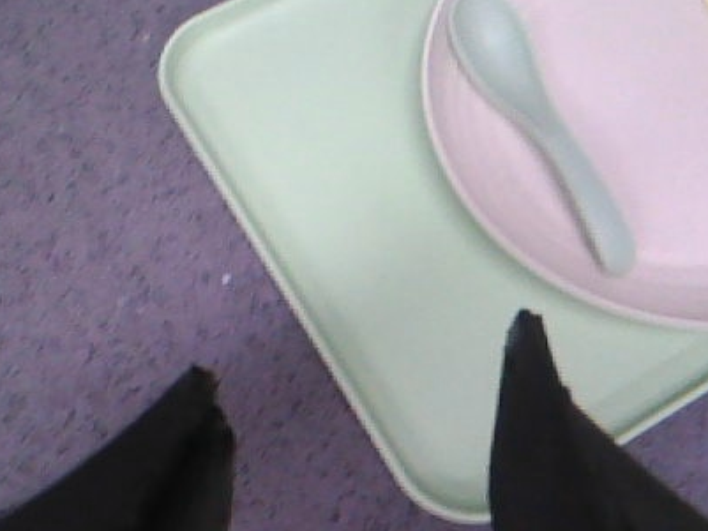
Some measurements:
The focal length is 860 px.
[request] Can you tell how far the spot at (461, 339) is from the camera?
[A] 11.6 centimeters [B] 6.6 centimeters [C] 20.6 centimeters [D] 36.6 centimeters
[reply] [D] 36.6 centimeters
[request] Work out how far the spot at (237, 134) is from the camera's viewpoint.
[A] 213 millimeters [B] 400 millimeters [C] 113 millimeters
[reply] [B] 400 millimeters
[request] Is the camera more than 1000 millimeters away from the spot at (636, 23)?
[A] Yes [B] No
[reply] [B] No
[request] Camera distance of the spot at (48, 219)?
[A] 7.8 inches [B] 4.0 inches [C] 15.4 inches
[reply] [C] 15.4 inches
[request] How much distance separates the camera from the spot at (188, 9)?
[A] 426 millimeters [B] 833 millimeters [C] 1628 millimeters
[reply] [A] 426 millimeters
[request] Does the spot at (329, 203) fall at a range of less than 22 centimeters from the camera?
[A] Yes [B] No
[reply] [B] No
